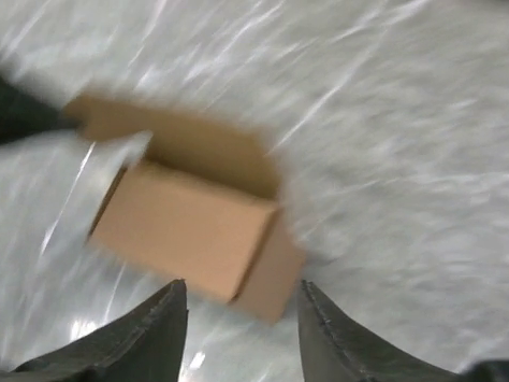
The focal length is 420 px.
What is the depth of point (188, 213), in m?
0.248
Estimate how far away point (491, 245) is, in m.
0.328
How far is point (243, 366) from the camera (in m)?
0.336
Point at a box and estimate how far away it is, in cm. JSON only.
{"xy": [194, 213], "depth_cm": 24.6}
